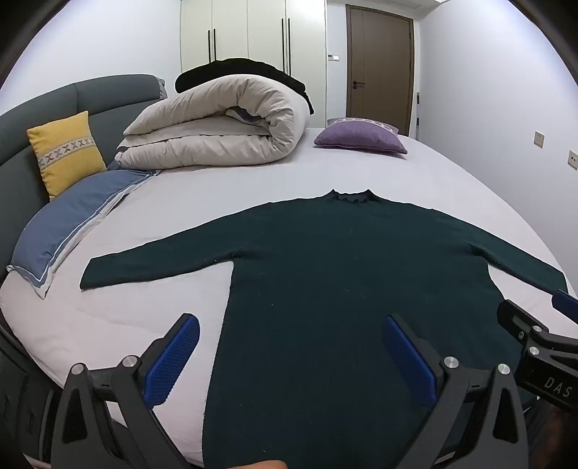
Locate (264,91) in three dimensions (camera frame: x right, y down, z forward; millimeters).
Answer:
(-81, -536, 614)

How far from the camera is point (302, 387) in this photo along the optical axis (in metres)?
0.210

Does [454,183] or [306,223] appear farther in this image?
[454,183]

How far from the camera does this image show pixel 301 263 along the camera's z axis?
35.5 cm

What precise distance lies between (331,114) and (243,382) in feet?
9.465

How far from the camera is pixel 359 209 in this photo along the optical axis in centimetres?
48.7

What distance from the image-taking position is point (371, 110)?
233.3 centimetres

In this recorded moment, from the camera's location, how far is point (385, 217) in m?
0.461

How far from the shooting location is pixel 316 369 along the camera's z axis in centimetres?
22.5

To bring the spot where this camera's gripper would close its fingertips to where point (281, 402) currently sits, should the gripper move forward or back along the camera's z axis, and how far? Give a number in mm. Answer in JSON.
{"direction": "forward", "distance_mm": 66}

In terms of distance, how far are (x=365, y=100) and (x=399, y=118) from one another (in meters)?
0.520

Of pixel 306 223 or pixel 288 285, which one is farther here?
pixel 306 223

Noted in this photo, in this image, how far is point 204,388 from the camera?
0.681 ft

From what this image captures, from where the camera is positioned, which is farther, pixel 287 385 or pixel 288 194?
pixel 288 194

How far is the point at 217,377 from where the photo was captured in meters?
0.218

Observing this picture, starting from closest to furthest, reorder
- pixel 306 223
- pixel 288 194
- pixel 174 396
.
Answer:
pixel 174 396 → pixel 306 223 → pixel 288 194

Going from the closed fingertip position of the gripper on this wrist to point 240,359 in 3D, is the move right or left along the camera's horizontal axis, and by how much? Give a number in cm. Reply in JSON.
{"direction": "left", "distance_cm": 5.6}

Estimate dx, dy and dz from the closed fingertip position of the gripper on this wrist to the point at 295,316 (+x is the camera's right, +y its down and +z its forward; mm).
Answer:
(9, 51, 151)

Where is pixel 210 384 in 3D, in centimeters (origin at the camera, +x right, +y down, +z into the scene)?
(-9.0, 15.4, 21.1)

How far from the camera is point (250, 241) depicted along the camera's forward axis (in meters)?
0.400

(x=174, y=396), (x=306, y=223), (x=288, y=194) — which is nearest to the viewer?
(x=174, y=396)

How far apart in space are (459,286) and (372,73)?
2.970 meters

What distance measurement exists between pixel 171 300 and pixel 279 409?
0.742 ft

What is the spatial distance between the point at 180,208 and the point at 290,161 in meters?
0.437

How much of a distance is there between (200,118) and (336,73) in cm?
232.7

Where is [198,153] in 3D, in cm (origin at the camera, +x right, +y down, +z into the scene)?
(-34.5, -36.6, 74.4)

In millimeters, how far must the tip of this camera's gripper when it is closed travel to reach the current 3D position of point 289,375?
139
